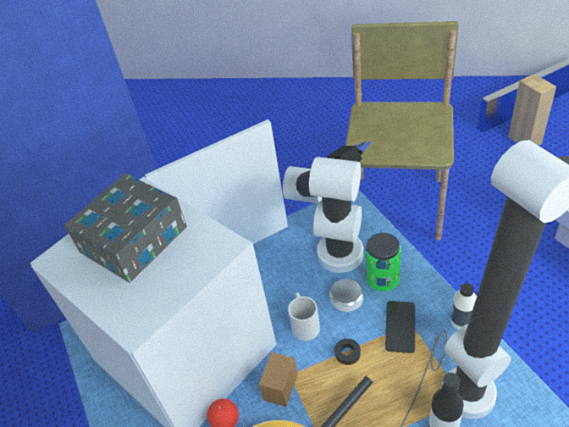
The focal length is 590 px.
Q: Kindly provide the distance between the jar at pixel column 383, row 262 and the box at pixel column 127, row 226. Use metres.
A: The direct distance between the jar at pixel column 383, row 262 and the box at pixel column 127, row 226 works out to 0.64 metres.
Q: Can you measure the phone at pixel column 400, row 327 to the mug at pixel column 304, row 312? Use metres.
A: The direct distance between the phone at pixel column 400, row 327 and the mug at pixel column 304, row 312 works out to 0.24 metres.
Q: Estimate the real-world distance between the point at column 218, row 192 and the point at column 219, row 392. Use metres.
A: The direct distance between the point at column 218, row 192 and the point at column 219, row 392 works out to 0.49 metres.
